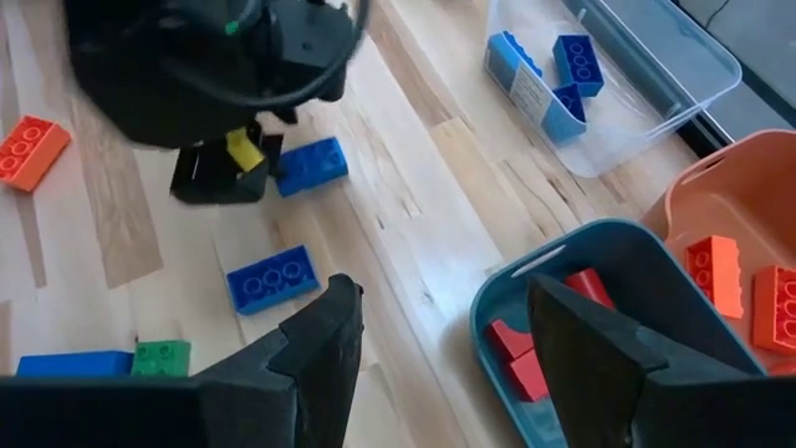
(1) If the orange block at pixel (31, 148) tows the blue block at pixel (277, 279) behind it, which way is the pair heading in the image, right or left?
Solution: left
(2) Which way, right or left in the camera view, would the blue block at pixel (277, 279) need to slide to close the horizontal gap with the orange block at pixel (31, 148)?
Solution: left
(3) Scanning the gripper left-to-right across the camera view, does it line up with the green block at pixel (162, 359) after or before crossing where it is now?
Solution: before
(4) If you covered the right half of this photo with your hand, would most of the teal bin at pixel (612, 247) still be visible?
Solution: no
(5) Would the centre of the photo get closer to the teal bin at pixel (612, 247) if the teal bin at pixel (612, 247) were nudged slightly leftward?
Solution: yes
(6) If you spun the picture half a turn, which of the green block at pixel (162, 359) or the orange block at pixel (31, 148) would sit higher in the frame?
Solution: the green block
